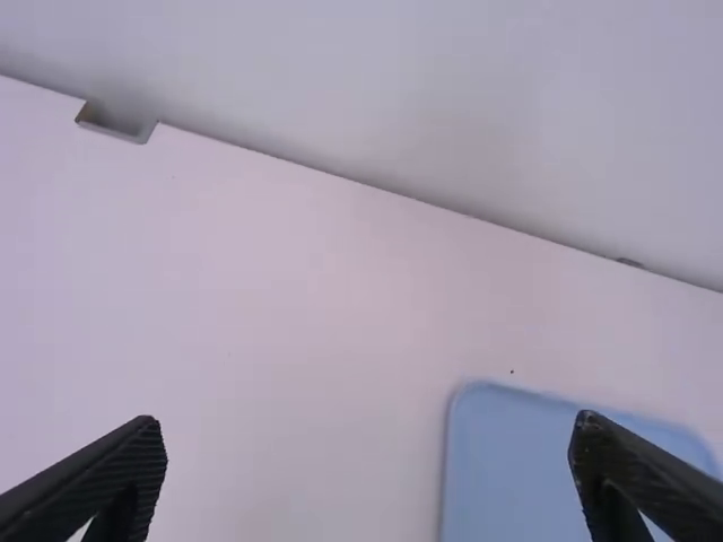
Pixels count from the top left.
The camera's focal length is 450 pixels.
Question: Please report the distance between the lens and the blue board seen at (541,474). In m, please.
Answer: 0.366 m

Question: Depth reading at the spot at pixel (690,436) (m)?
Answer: 0.422 m

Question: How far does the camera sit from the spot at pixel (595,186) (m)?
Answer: 0.446 m

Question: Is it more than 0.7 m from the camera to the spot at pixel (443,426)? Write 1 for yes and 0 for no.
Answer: 0

